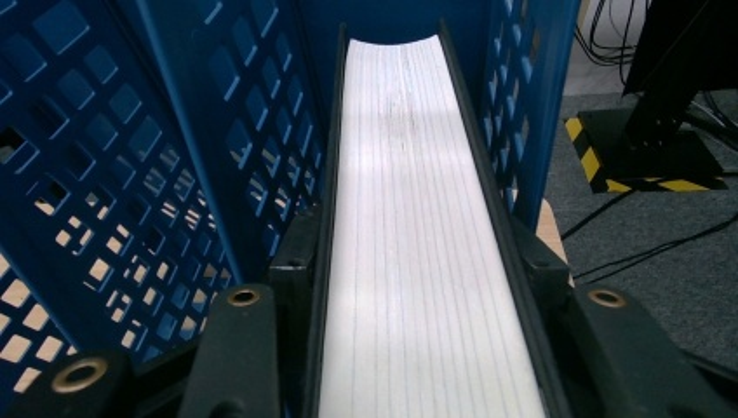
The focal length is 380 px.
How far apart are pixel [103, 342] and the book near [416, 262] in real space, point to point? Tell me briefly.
15.7 centimeters
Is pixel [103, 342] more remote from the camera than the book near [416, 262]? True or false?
True.
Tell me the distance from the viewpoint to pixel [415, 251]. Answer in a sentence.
The camera is 7.8 centimeters from pixel [415, 251].
